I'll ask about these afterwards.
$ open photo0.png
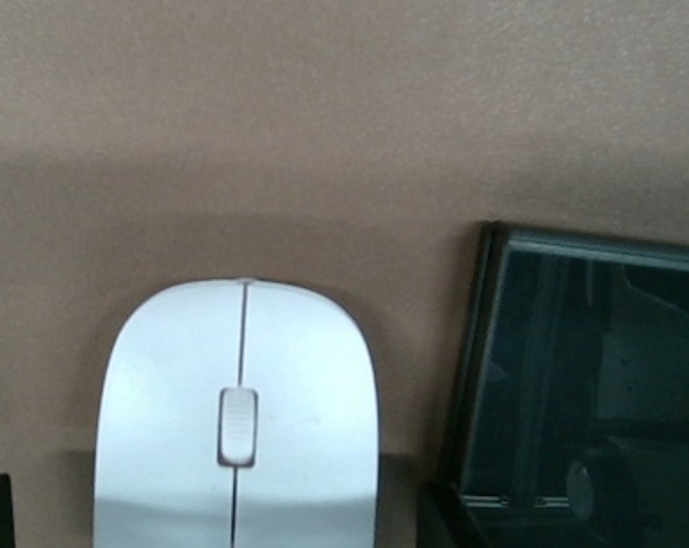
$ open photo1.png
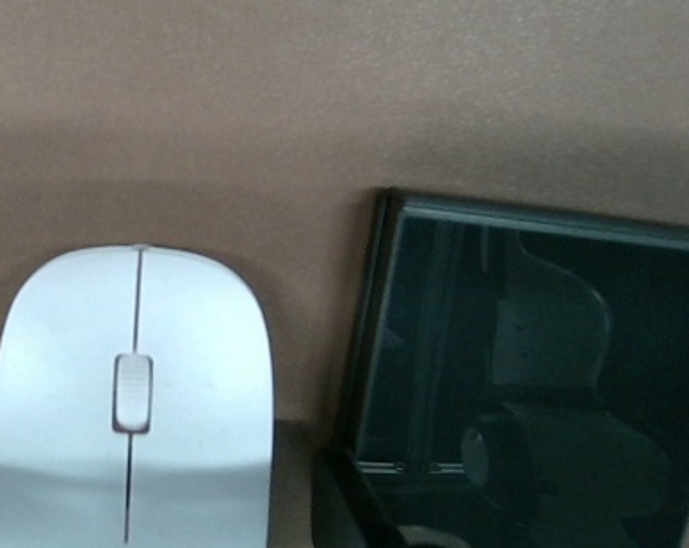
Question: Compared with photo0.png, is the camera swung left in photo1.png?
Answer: No.

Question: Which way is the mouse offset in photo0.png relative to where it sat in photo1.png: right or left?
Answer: Right.

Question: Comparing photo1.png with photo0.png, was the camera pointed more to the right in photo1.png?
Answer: Yes.

